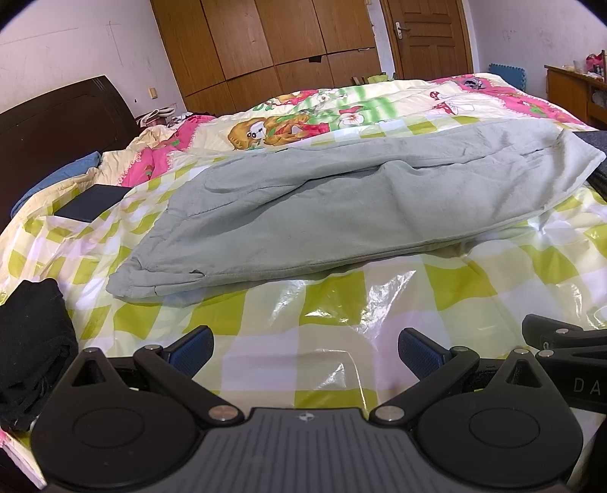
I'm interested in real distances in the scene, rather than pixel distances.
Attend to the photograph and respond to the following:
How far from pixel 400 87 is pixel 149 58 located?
186.3 cm

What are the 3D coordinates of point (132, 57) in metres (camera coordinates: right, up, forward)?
(-1.185, 1.409, 1.284)

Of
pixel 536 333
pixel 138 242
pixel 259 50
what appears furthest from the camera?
pixel 259 50

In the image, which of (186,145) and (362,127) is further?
(186,145)

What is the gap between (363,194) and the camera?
0.333 metres

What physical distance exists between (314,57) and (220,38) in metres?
0.774

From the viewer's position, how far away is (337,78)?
188.9 cm

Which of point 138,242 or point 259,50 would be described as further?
point 259,50

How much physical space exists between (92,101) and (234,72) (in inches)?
50.40

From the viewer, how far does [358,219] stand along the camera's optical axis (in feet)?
0.998

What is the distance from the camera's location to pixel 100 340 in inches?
10.33

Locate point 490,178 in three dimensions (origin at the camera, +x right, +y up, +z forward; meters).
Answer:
(0.262, 0.119, 0.325)

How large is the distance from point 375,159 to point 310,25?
205.9 cm

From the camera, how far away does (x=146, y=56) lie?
143.9 cm

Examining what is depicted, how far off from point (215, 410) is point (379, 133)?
615 millimetres

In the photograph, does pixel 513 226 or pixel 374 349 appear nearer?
pixel 374 349

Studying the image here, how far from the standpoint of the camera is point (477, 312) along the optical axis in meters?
0.176

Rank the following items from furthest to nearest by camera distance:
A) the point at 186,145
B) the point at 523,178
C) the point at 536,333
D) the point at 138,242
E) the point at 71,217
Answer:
1. the point at 186,145
2. the point at 71,217
3. the point at 138,242
4. the point at 523,178
5. the point at 536,333

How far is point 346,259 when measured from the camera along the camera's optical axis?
0.255 metres

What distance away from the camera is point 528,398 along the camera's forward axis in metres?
0.051

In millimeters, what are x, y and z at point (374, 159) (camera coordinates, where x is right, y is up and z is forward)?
(98, 144, 371)

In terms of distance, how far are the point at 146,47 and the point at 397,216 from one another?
2.332 metres

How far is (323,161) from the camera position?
0.388 meters
